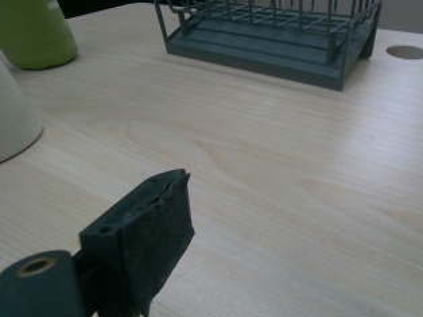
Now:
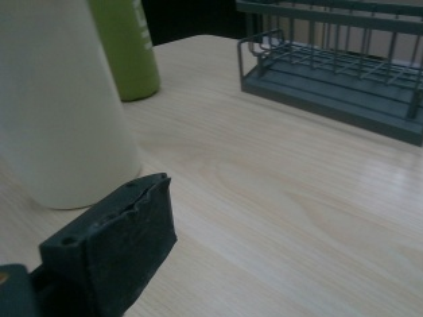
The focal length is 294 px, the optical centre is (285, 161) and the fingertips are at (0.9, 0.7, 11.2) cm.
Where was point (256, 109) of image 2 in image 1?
[180, 69]
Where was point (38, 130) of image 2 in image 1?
out of view
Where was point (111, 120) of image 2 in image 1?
out of view
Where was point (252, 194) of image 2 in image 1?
[159, 146]
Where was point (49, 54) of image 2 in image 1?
out of view
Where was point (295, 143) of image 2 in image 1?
[214, 97]
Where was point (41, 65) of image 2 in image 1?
out of view
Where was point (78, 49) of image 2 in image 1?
out of view
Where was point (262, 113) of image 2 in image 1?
[185, 72]
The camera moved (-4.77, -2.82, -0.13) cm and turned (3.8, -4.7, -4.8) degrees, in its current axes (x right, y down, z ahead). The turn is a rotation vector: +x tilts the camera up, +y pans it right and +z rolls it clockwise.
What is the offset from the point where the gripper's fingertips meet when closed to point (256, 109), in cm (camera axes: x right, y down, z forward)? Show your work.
In image 1: (180, 69)
Lens distortion: small
Without the rotation = (180, 69) rotated by (-3.8, 4.7, 4.8) degrees = (215, 85)
Shift in x = 215 - 256 = -41 px
Pixels from centre = 215 - 285 = -70 px
Depth = (focal length · move right - pixels from centre · move ahead) / shift = (294 · (-4.77) - (-70) · (-0.13)) / (-41) = (-1402.38 - 9.1) / (-41) = -1411.48 / (-41) = 34.4 cm
Right of the camera = (x - centre x) · depth / focal length = (256 - 285) · 34.4 / 294 = -3.4 cm
Down from the camera = (y - centre y) · depth / focal length = (109 - 161) · 34.4 / 294 = -6.1 cm
Offset = (right, down, depth) - fingertips = (-3.4, -6.1, 34.4) - (0.9, 0.7, 11.2) = (-4.3, -6.8, 23.2) cm
Between the fingers? no
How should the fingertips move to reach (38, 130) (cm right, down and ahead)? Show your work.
In image 1: out of view, so can't triangulate
Depth by eye ≈ 17.0 cm
Right of the camera = (x - centre x) · depth / focal length = (38 - 285) · 17.0 / 294 = -14.3 cm
Down from the camera = (y - centre y) · depth / focal length = (130 - 161) · 17.0 / 294 = -1.8 cm
Offset = (right, down, depth) - fingertips = (-14.3, -1.8, 17.0) - (0.9, 0.7, 11.2) = (-15.2, -2.5, 5.8) cm
Between the fingers? no
